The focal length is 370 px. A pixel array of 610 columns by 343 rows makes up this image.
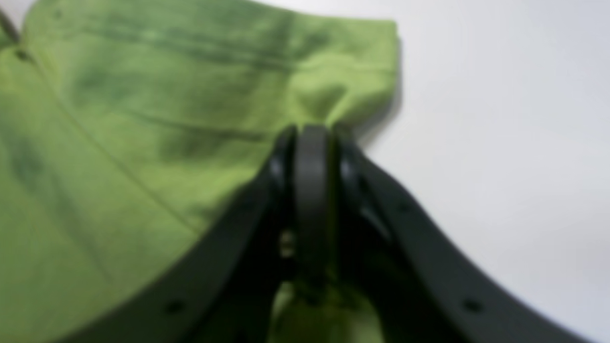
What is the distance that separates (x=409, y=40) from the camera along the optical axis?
0.121 metres

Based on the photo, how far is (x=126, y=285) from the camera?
0.408 ft

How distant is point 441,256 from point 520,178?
0.208 feet

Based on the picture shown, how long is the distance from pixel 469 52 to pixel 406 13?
0.080 feet

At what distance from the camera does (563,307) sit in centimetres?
10.6

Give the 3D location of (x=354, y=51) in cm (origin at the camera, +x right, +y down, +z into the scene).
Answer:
(1.7, -3.9, 12.2)

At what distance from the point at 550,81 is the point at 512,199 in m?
0.040

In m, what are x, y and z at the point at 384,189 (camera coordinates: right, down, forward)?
(0.019, 0.004, 0.087)

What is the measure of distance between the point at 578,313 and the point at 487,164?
5.3 cm

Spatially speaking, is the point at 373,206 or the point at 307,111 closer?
the point at 373,206

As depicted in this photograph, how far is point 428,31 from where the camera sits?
0.120 m

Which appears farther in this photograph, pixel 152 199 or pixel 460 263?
pixel 152 199

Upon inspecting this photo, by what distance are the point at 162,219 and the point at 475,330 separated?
4.09 inches

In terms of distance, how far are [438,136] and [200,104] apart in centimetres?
8.0

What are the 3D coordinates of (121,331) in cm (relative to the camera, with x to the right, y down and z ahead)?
(-2.6, 2.3, 5.3)

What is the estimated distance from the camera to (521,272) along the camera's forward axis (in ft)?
0.358

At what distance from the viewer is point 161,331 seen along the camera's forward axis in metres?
0.053

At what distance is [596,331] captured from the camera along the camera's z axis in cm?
10.4

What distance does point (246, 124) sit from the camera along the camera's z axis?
0.421 feet

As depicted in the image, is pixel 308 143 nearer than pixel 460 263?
No

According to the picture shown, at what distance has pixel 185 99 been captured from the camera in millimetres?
128
